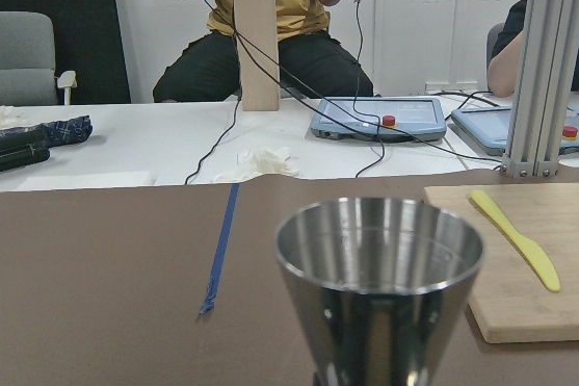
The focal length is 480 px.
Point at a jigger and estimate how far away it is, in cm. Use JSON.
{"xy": [379, 271], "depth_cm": 14.4}
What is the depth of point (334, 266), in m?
0.140
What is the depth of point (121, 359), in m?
0.373
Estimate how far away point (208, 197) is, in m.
0.611
